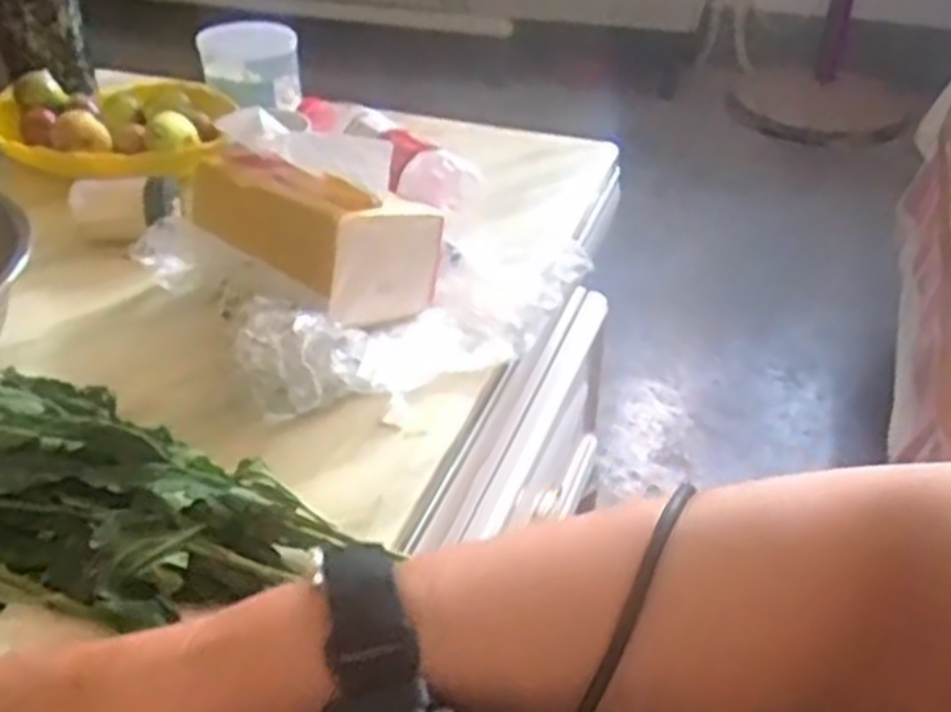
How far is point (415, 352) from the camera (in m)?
0.62
